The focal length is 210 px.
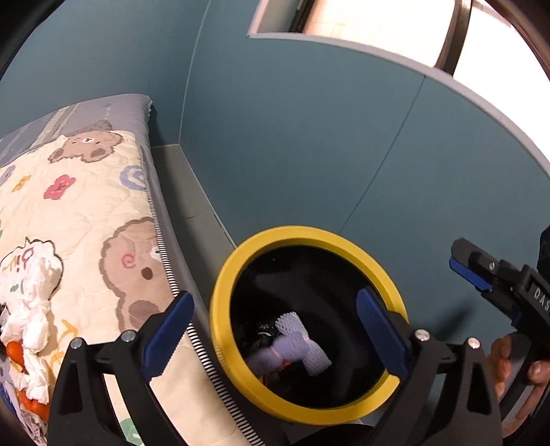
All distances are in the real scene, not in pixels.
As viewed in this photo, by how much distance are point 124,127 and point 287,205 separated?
0.625m

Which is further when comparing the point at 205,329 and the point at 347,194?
the point at 347,194

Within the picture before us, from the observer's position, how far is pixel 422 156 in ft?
0.903

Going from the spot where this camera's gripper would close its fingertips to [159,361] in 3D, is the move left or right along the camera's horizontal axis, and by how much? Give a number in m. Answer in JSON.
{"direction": "left", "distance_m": 0.046}

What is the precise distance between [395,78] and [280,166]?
1.280 ft

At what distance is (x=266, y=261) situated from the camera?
0.970 ft

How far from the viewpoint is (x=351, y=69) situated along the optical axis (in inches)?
12.62

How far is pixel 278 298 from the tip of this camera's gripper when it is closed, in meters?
0.256

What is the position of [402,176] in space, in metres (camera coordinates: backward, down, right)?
(-0.318, -0.100, 0.226)

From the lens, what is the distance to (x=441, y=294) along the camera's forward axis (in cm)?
28.7

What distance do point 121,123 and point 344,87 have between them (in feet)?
2.404

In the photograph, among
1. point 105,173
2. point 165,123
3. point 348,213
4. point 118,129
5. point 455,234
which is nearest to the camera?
point 455,234

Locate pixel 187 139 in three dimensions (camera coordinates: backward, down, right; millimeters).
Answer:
(-1288, -653, -615)

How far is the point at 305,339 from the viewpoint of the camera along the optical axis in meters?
0.351

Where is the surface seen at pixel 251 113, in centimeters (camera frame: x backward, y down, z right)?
(-63.2, -40.4, -7.9)

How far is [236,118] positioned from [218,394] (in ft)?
2.699

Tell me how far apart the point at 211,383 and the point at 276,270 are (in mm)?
199

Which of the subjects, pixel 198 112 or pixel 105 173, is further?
pixel 198 112

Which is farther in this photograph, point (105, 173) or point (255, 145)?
point (255, 145)

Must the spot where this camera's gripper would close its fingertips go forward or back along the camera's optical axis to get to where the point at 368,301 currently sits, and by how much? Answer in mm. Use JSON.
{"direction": "back", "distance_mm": 32}

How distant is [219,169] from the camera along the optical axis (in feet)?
3.012

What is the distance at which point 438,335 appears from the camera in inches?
11.51

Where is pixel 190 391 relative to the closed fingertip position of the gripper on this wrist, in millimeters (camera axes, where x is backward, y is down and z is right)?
(-13, 113, -78)

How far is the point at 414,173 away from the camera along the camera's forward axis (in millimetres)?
297

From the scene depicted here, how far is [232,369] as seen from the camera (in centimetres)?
15.2

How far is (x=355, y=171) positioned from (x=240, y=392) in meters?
0.414

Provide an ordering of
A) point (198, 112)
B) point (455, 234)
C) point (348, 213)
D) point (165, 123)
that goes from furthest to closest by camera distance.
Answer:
point (165, 123) > point (198, 112) > point (348, 213) > point (455, 234)
